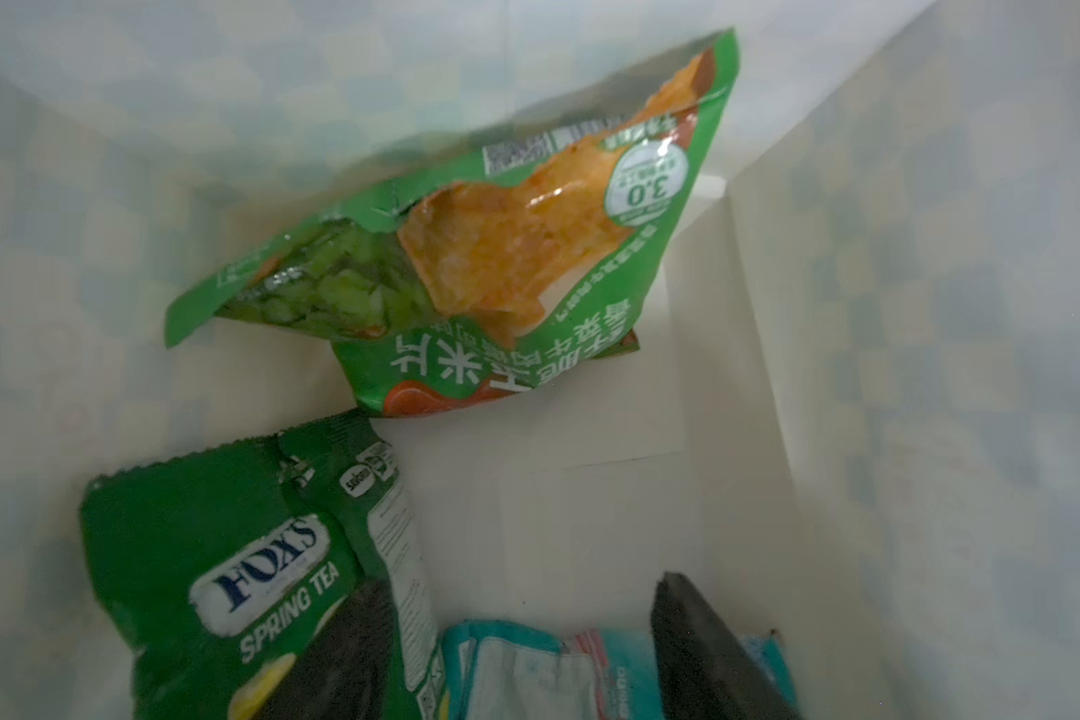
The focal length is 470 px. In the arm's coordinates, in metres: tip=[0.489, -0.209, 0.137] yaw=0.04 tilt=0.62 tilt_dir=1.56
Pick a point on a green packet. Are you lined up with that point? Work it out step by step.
Green packet: at (232, 540)
Spot straight below the gripper: (512, 497)
Error right in the picture ≈ -0.066 m
Error up in the picture ≈ 0.009 m, after correcting for the viewing angle (in raw pixels, the point is below the landing spot)
Picture right, in the arm's axes = (cos(yaw), sin(yaw)) = (cos(0.04), sin(0.04)) = (0.999, 0.040)
Picture up, in the arm's axes = (-sin(yaw), cos(yaw)) = (-0.040, 0.999)
Move = error right × picture right + error up × picture up = -0.066 × (0.999, 0.040) + 0.009 × (-0.040, 0.999) = (-0.066, 0.006) m
Goal = tip + move = (0.489, -0.209) + (-0.066, 0.006) = (0.423, -0.203) m
Distance to move = √((-0.066)² + 0.006²) = 0.066 m
Lined up (within 0.02 m)? 0.066 ≥ 0.02, so no
